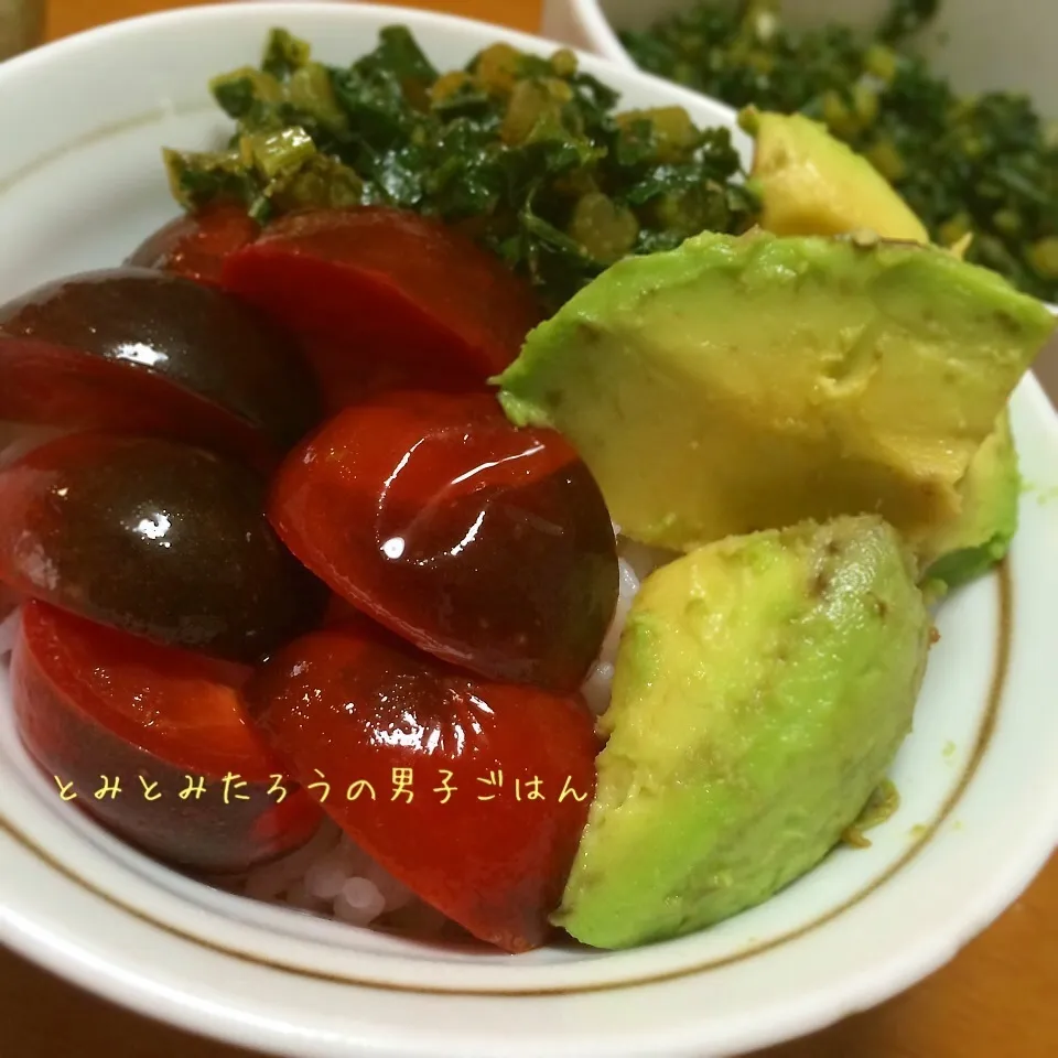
Quick one: depth of the halved cherry tomato at pixel column 436, row 774? No need to be exact.
Answer:
around 149 millimeters
What's the physical length of the chopped green vegetable at pixel column 470, row 154? No need to be exact.
Answer:
around 61 millimeters
Which has the lower depth value, the green avocado flesh at pixel column 746, row 724 or the chopped green vegetable at pixel column 470, row 154?
Answer:
the green avocado flesh
What width must the gripper clear to close on the avocado chunk at pixel column 780, row 380? No need to be exact.
Answer:
around 25 millimeters
How distant is the avocado chunk at pixel column 780, row 380 from the green avocado flesh at pixel column 746, row 724? No need to be exact.
Answer:
around 32 millimeters
Determine the physical width of the green avocado flesh at pixel column 746, row 724. No need to be exact.
Answer:
around 24 millimeters
